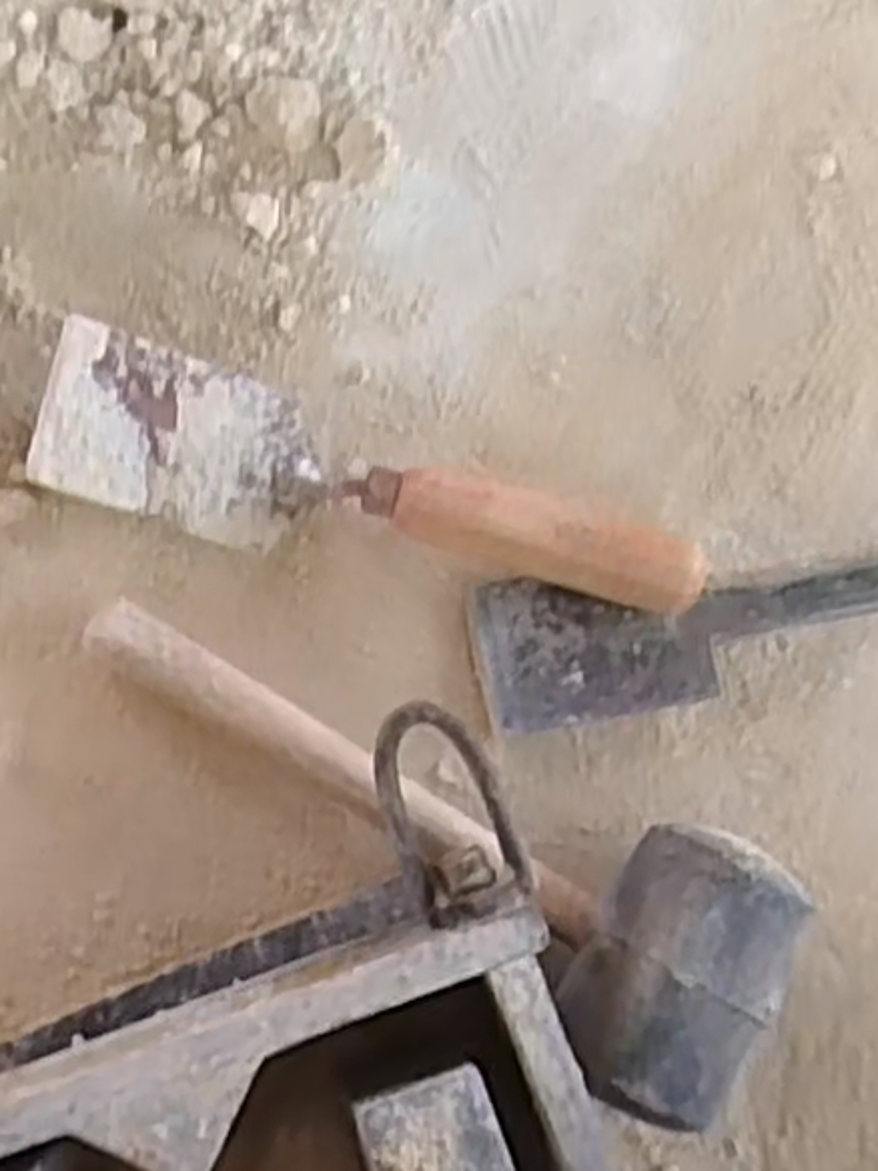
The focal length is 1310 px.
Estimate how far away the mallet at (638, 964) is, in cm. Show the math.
Edges: (84, 647), (787, 996)
Physical size ≈ 29.1 cm
Size in the image = √((787 − 84)² + (996 − 647)²) = 785 px
Distance = focal length × physical size / size in the image = 1310 × 29.1 / 785 = 48.6 cm
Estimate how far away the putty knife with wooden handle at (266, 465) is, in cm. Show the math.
Edges: (41, 396), (686, 611)
Physical size ≈ 27.5 cm
Size in the image = √((686 − 41)² + (611 − 396)²) = 680 px
Distance = focal length × physical size / size in the image = 1310 × 27.5 / 680 = 53.0 cm
